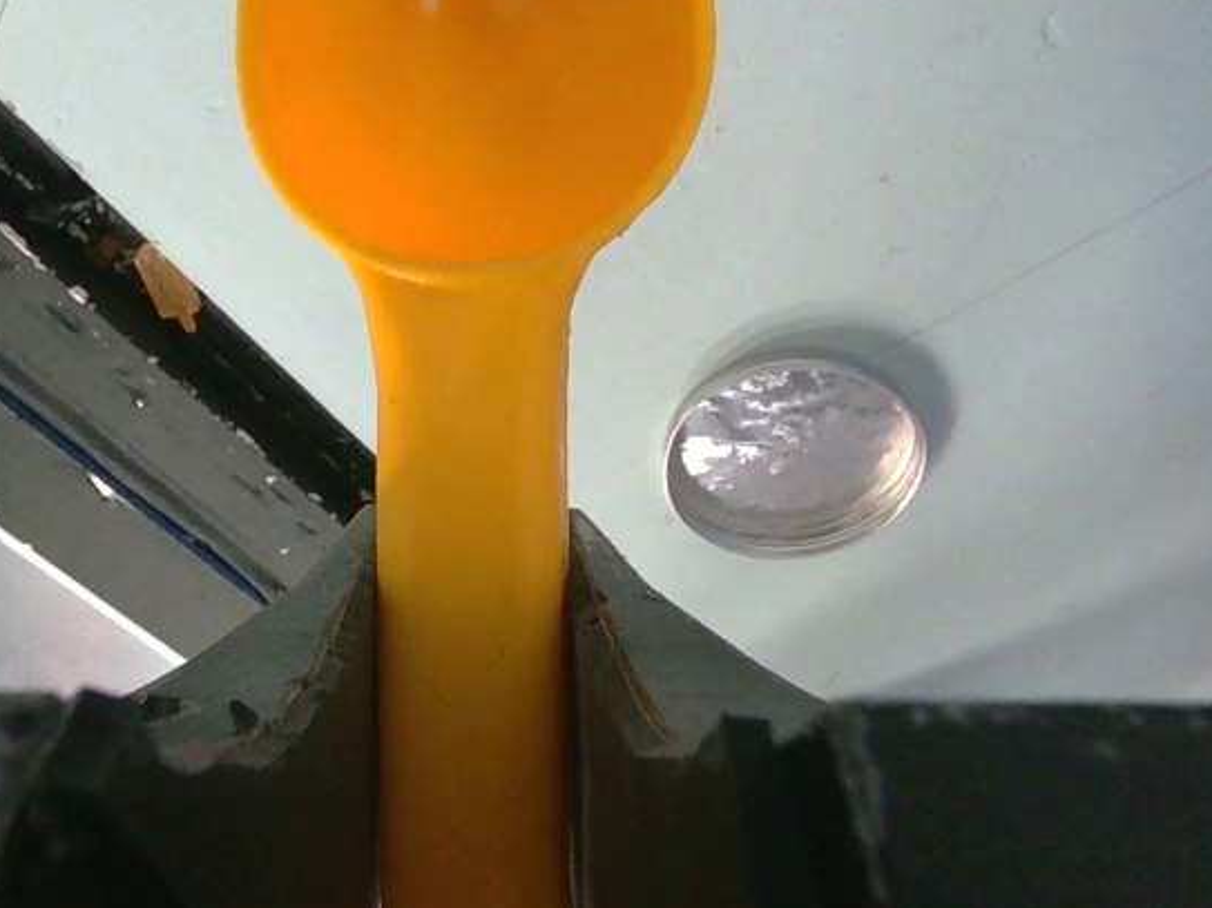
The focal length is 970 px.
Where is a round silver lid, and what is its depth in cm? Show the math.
Location: (793, 447)
Opposite edges: (668, 456), (925, 456)
Span in pixels = 925 - 668 = 257 px
Physical span ≈ 8.6 cm
Distance = focal length × physical span / span in pixels = 970 × 8.6 / 257 = 32.5 cm
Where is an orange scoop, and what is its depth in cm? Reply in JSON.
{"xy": [478, 1], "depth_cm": 10.3}
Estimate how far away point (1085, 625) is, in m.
0.38
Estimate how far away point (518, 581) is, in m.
0.11
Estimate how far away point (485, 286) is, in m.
0.11
